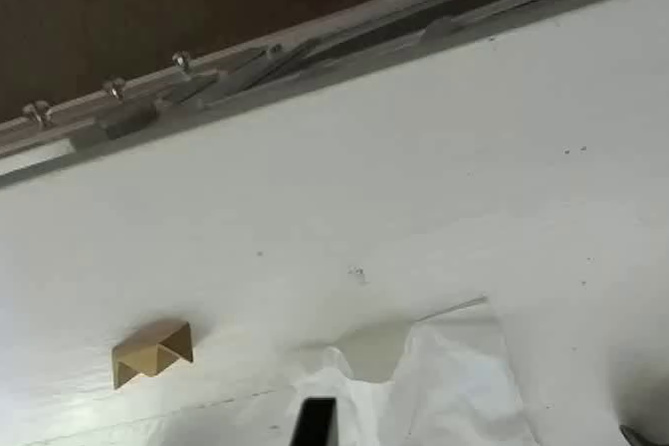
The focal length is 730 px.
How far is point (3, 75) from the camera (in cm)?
118.0
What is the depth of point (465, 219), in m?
0.44
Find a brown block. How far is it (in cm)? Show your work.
Position in the image: (144, 354)
Opposite edges: (112, 363), (192, 338)
Span in the image = √((192 − 112)² + (363 − 338)²) = 84 px
True span ≈ 5.7 cm
Depth = focal length × true span ÷ span in the image = 730 × 5.7 ÷ 84 = 49.5 cm
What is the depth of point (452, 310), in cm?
46.8
